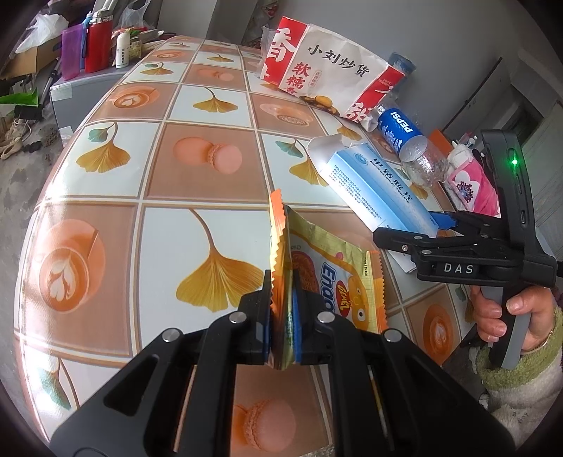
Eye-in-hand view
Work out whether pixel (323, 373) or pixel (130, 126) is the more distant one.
pixel (130, 126)
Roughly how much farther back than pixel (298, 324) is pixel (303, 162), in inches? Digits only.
5.1
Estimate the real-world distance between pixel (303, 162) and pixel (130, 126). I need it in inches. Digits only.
7.0
